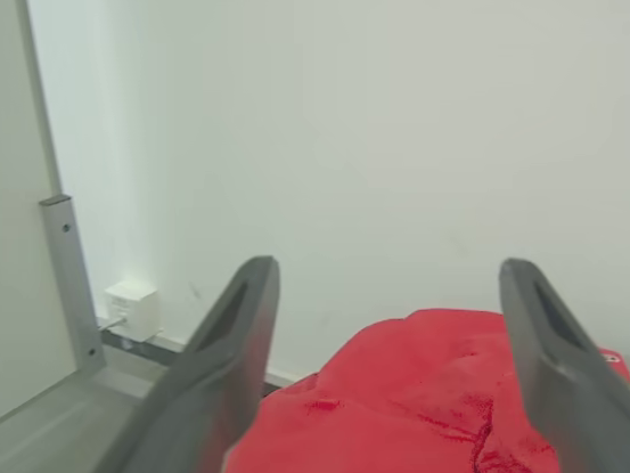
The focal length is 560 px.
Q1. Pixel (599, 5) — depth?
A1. The depth is 55.4 cm.

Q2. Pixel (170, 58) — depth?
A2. The depth is 83.9 cm.

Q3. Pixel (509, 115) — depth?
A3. The depth is 62.6 cm.

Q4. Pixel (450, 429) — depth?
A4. The depth is 29.7 cm.

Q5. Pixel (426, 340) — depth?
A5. The depth is 39.3 cm.

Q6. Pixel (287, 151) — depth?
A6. The depth is 78.6 cm.

